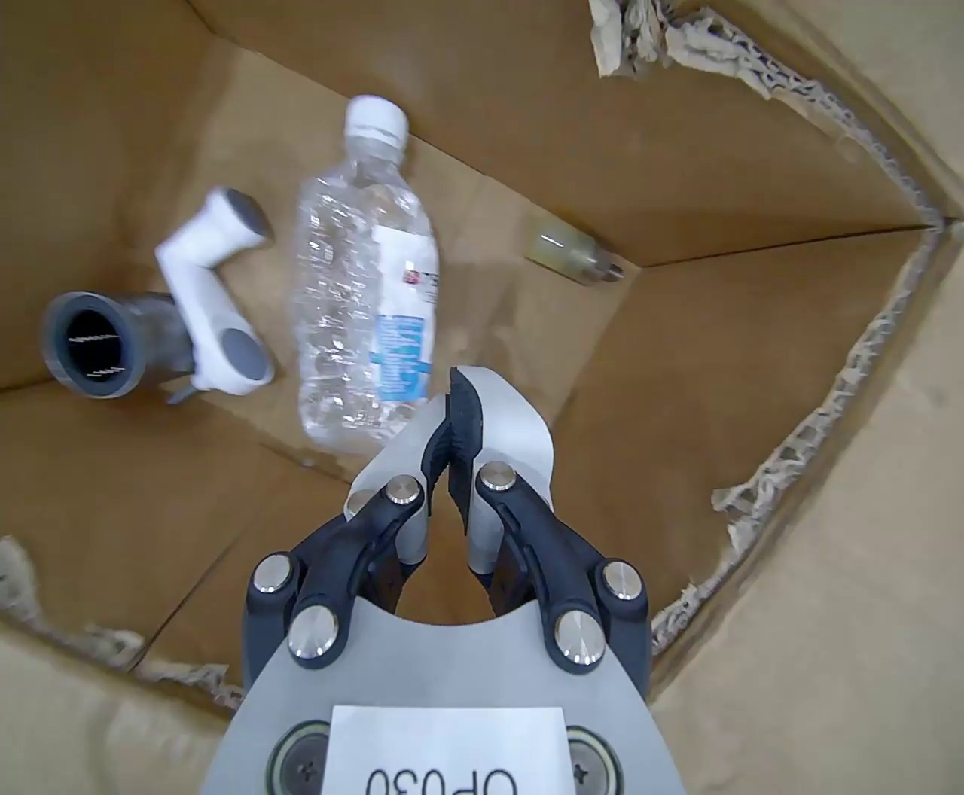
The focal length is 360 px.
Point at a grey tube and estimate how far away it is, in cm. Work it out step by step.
Pixel: (92, 345)
Endpoints: (117, 295), (117, 398)
Size in the image = 398 − 295 = 103 px
Actual size ≈ 4.9 cm
Distance = focal length × actual size ÷ size in the image = 360 × 4.9 ÷ 103 = 17.1 cm
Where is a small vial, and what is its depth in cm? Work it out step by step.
Pixel: (572, 251)
Endpoints: (525, 229), (622, 277)
Size in the image = √((622 − 525)² + (277 − 229)²) = 108 px
Actual size ≈ 6.6 cm
Distance = focal length × actual size ÷ size in the image = 360 × 6.6 ÷ 108 = 22.0 cm
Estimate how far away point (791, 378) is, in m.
0.10
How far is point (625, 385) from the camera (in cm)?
18.9
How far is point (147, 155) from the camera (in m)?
0.20
